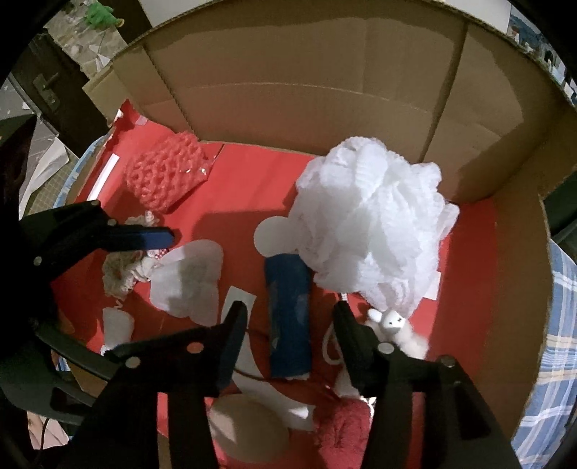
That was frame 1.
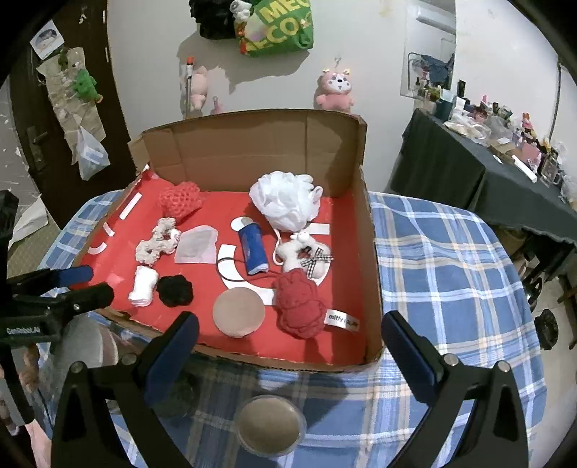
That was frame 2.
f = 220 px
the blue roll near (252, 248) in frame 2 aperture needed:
26 mm
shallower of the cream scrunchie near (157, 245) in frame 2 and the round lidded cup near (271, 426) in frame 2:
The round lidded cup
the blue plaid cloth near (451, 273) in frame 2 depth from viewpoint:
231 mm
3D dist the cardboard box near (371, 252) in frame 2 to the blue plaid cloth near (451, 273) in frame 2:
153 mm
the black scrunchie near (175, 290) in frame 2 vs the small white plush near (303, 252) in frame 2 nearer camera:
The black scrunchie
